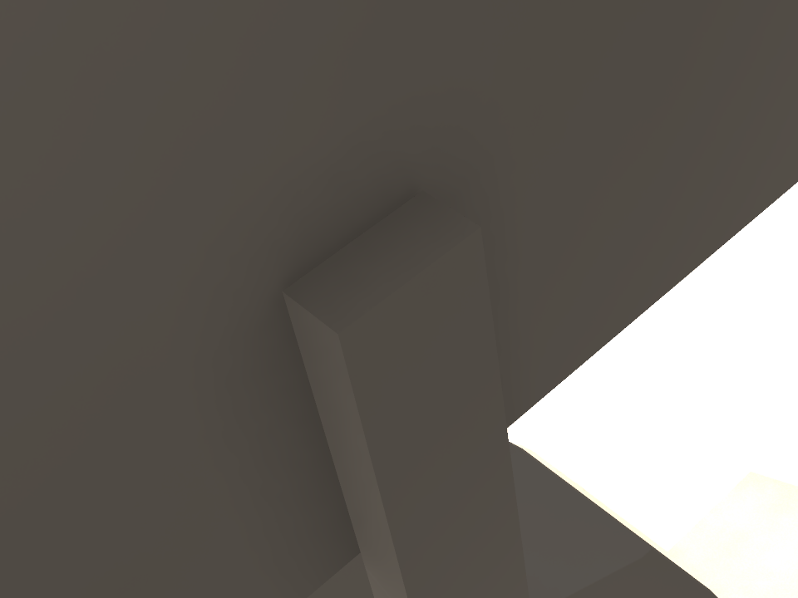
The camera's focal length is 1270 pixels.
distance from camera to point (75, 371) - 0.326m.
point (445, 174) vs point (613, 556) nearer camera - Point (445, 174).
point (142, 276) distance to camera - 0.326m.
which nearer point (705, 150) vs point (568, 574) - Point (705, 150).
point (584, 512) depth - 0.615m.
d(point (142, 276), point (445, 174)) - 0.108m.
